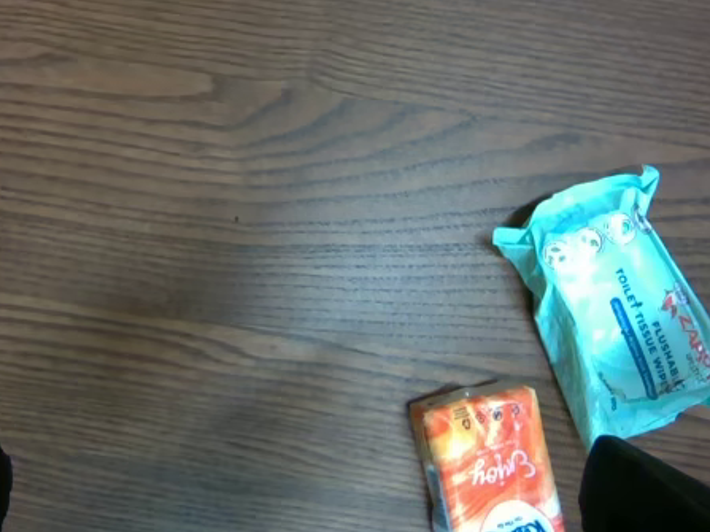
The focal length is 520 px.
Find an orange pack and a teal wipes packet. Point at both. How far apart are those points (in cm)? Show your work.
Orange pack: at (497, 520), depth ≈ 21.8 cm
Teal wipes packet: at (642, 364), depth ≈ 22.6 cm
Difference in the image plane ≈ 9.4 cm
Depth difference = 22.6 - 21.8 = 0.8 cm
Straight-line distance = √(difference in the image plane² + depth difference²) = √(9.4² + 0.8²) = 9.4 cm
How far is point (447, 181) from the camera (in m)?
0.255
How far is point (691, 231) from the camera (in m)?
0.256
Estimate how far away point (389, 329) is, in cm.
25.3
